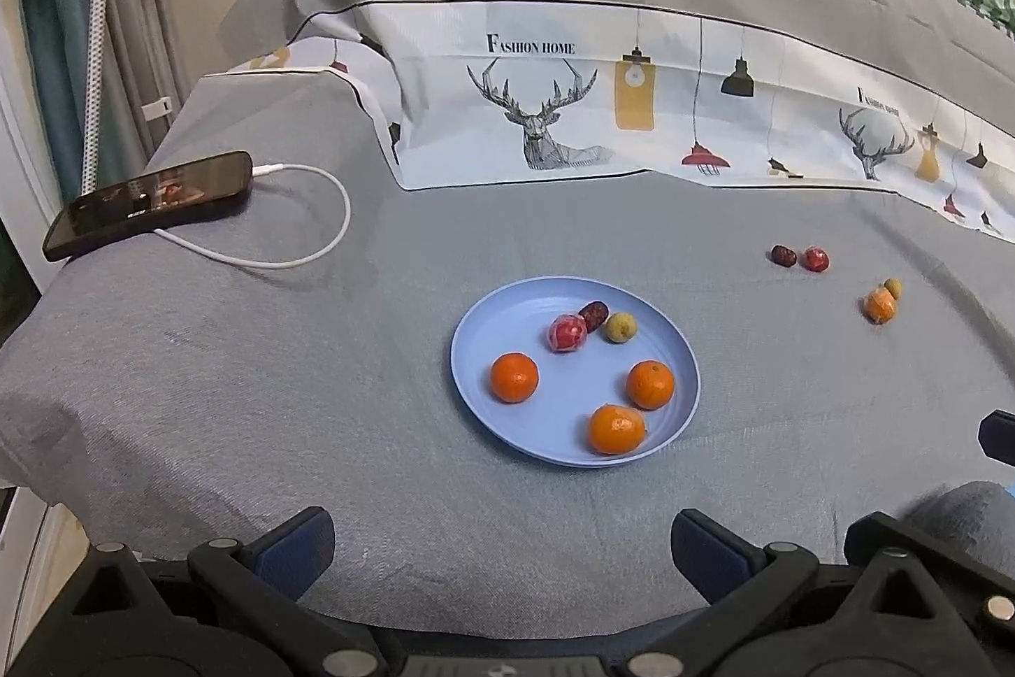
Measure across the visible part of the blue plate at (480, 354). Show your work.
Actual size ≈ 19.9 cm
Edge pixels: (455, 331), (695, 414)
Size in the image = √((695 − 455)² + (414 − 331)²) = 254 px
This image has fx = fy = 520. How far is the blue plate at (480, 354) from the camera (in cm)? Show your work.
Depth = focal length × actual size ÷ size in the image = 520 × 19.9 ÷ 254 = 40.7 cm
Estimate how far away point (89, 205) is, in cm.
27.3
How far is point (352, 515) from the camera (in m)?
0.260
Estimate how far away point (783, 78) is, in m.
0.622
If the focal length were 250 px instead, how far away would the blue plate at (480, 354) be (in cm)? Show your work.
Depth = focal length × actual size ÷ size in the image = 250 × 19.9 ÷ 254 = 19.6 cm
